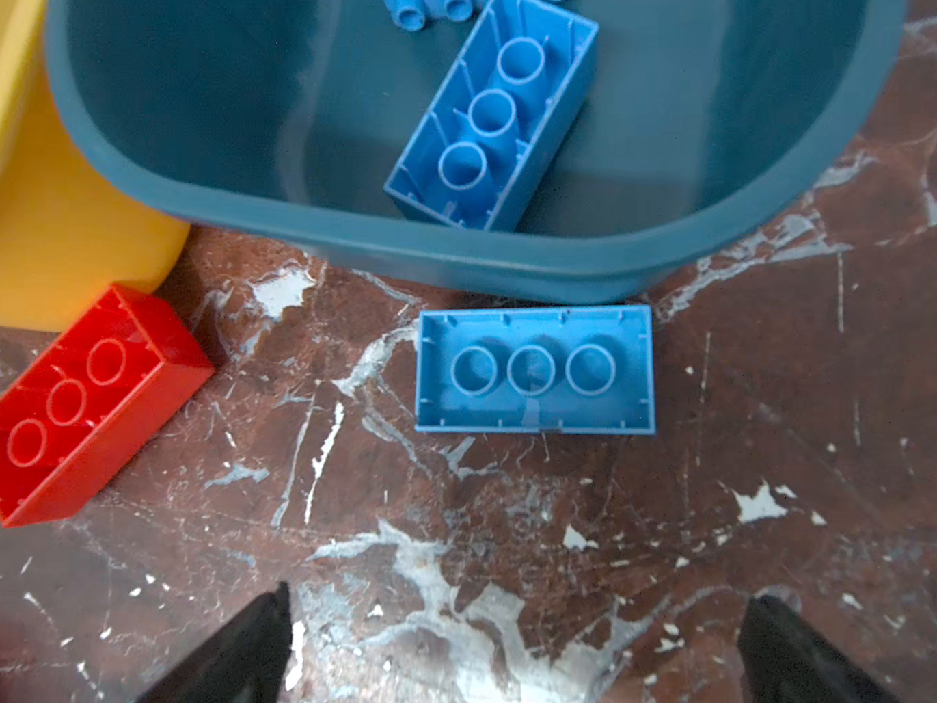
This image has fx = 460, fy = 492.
Question: Swinging the camera to the right, is the dark teal rounded plastic tub at pixel (242, 82) lost from view earlier or later than the middle of the current shot? Format: JSON
Answer: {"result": "earlier"}

Question: If the dark teal rounded plastic tub at pixel (242, 82) were slid straight up to the top edge of the photo, would it still be in the right half? Format: JSON
Answer: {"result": "no"}

